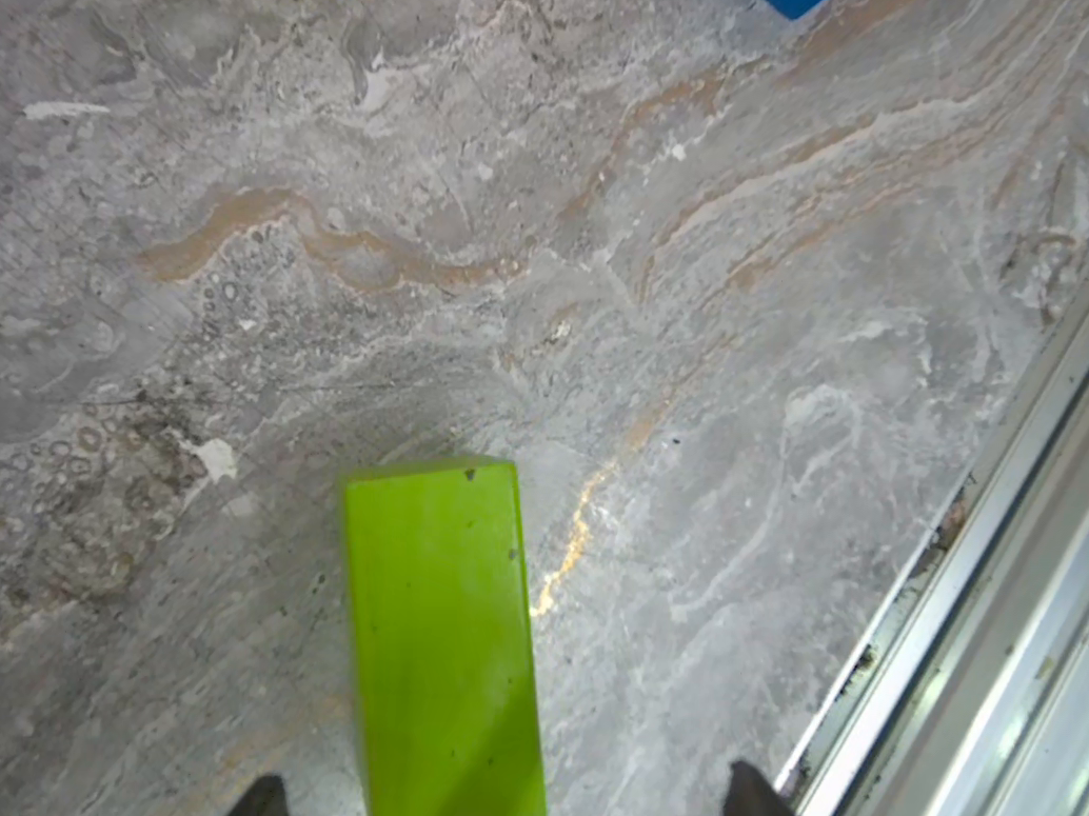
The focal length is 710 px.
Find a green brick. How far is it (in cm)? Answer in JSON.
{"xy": [443, 659], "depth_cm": 11.8}
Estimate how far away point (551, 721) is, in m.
0.152
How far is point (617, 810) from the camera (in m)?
0.156
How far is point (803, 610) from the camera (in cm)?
17.1
